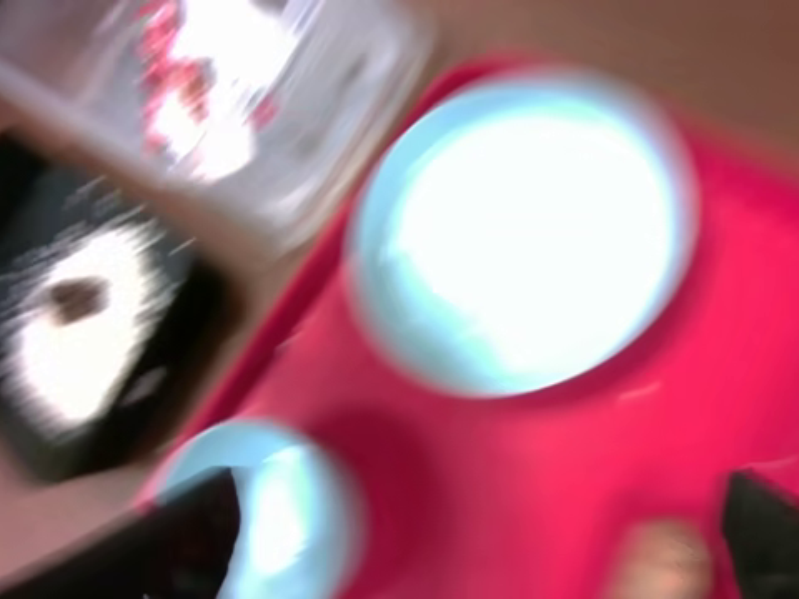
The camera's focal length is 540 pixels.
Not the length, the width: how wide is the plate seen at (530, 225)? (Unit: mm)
201 millimeters
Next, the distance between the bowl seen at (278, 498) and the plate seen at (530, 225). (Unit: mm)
218 millimeters
